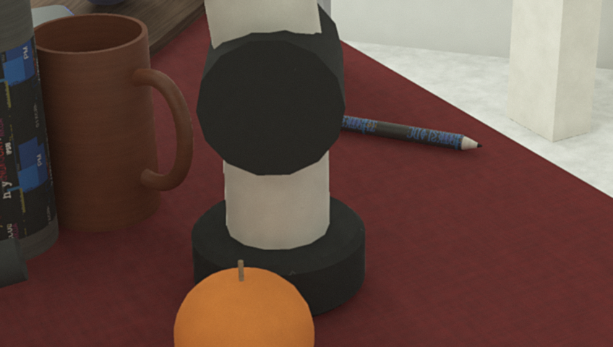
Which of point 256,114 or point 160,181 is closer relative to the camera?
point 256,114

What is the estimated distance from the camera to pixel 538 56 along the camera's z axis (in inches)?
116.22

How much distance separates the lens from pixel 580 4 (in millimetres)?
2852

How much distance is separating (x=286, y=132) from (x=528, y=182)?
0.793 ft

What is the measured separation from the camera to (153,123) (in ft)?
2.441

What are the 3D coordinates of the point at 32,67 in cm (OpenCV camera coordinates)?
(-15.2, -5.9, 67.8)

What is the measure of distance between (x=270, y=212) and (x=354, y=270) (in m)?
0.058

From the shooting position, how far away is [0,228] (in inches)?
27.33

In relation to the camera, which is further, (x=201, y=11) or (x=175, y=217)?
(x=201, y=11)

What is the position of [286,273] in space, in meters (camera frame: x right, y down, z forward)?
(-0.010, 0.052, 0.630)

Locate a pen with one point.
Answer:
(408, 134)

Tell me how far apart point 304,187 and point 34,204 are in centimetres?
17.0

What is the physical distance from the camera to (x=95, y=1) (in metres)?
1.078

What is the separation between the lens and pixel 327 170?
653 millimetres

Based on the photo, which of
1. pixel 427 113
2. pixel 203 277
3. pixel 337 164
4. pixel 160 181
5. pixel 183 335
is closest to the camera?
pixel 183 335

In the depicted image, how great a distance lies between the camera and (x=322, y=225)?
2.150 ft

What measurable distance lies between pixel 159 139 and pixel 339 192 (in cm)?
15.2

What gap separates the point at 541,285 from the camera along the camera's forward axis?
26.55 inches
